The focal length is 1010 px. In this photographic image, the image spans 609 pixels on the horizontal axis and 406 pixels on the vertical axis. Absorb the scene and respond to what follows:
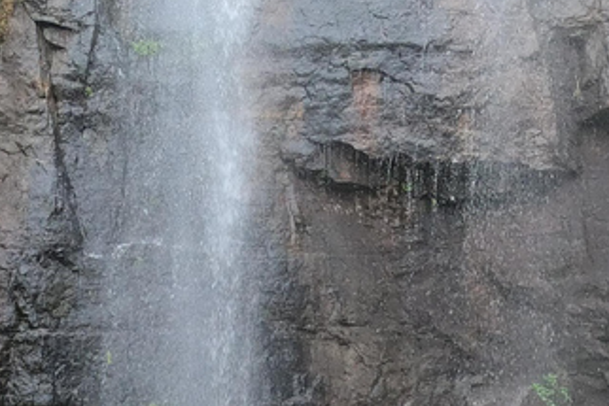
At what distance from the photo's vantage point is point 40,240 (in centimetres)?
1120

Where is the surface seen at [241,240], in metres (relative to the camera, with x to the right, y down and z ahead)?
(-0.80, 0.47, 12.58)

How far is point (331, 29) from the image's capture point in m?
13.3

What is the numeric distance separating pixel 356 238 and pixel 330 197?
62cm

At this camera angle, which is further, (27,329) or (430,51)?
(430,51)

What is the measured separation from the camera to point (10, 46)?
1182cm

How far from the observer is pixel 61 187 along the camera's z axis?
11540 mm

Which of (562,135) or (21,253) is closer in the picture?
(21,253)

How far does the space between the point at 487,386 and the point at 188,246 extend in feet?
13.6

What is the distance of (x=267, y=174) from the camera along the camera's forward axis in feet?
42.2

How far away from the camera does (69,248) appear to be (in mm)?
11374

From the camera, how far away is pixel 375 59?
1316cm

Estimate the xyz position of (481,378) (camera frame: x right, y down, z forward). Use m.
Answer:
(2.19, 2.21, 12.97)

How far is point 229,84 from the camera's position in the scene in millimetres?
13159

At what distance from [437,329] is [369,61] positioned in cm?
351

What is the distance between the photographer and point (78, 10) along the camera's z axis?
12.4 meters

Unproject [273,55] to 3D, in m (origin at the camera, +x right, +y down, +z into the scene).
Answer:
(-0.42, -1.92, 13.26)

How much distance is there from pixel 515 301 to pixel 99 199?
5.46 m

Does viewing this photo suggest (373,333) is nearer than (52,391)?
No

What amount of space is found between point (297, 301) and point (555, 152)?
3.87 meters

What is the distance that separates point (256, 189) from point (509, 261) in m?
3.39
